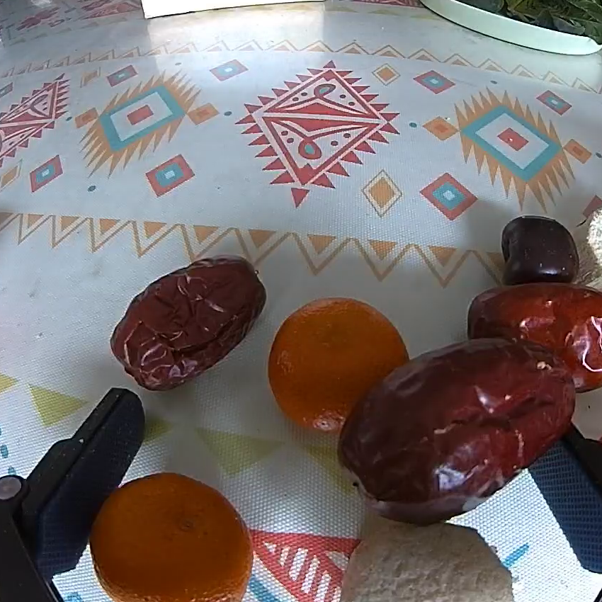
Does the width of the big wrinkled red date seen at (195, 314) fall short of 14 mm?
No.
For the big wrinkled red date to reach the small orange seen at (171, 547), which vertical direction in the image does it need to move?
down
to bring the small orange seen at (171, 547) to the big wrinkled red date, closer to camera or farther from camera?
farther
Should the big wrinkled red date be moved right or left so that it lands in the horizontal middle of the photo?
right
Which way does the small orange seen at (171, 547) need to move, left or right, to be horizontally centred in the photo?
right
